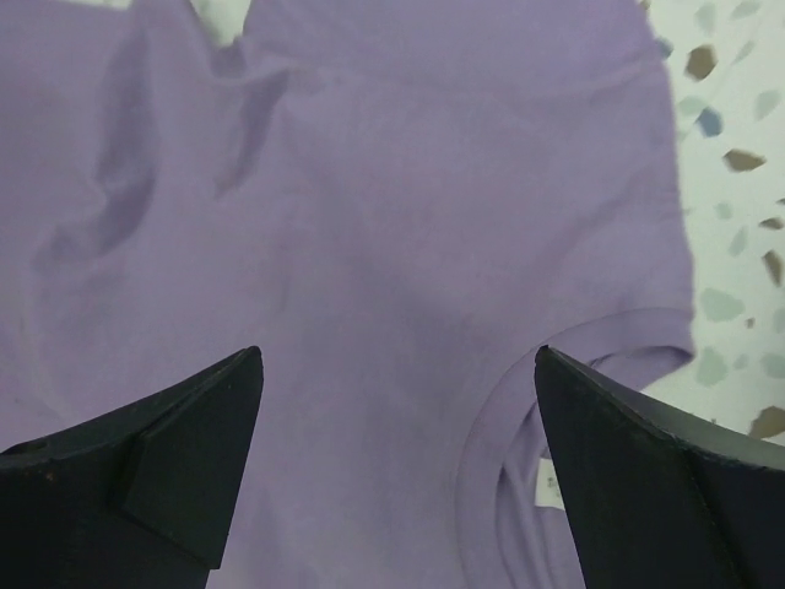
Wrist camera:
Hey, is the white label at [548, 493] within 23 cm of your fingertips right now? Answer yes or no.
Yes
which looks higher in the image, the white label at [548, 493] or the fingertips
In the image, the fingertips appear higher than the white label at [548, 493].
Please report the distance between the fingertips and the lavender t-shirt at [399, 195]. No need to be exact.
That's about 13 cm.
